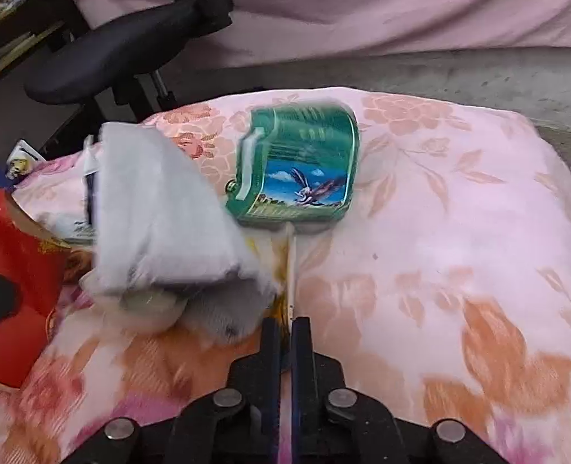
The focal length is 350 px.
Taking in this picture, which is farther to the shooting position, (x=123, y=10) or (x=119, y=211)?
(x=123, y=10)

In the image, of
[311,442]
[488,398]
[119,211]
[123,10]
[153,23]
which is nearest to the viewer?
[311,442]

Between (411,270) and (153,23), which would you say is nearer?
(411,270)

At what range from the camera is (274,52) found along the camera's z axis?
928 mm

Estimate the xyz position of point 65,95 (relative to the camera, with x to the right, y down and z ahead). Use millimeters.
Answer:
(-418, -264, 524)

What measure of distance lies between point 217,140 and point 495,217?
7.37 inches

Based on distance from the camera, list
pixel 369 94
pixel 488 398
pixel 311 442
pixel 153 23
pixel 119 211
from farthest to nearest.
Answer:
pixel 153 23, pixel 369 94, pixel 119 211, pixel 488 398, pixel 311 442

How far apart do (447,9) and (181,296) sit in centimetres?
92.9

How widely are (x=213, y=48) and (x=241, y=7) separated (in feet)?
0.54

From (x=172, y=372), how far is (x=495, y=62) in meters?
1.11

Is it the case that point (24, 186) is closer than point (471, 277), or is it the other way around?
point (471, 277)

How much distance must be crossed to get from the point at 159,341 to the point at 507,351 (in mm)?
138

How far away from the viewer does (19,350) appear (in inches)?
4.65

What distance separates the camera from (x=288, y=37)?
88.1 cm

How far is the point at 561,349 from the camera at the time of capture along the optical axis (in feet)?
0.33

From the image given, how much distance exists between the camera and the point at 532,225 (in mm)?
143

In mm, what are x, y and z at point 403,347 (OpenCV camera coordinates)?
(44, 43, 119)

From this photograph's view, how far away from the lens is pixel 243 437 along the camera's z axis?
7.0 centimetres

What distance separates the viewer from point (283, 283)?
14.2 cm

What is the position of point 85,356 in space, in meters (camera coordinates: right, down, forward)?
(-0.088, 0.054, 0.128)

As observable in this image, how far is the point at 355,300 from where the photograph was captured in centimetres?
13.9

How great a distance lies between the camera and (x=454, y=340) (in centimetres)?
11.6

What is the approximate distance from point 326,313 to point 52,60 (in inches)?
35.95
